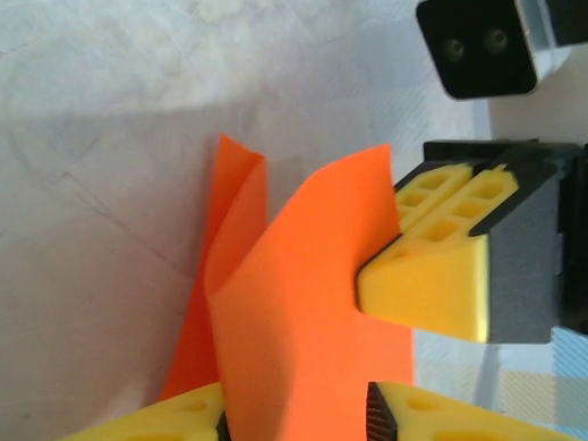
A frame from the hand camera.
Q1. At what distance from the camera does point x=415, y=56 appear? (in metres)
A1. Point x=415, y=56 sits about 0.316 metres away.

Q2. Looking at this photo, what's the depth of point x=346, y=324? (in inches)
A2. Estimated at 5.2 inches.

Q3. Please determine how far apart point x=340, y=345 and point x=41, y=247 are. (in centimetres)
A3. I get 8.2 centimetres.

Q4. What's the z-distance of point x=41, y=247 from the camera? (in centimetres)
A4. The camera is 8.6 centimetres from point x=41, y=247.

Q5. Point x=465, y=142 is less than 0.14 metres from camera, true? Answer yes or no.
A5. No

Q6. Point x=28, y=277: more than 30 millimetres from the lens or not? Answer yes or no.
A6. Yes

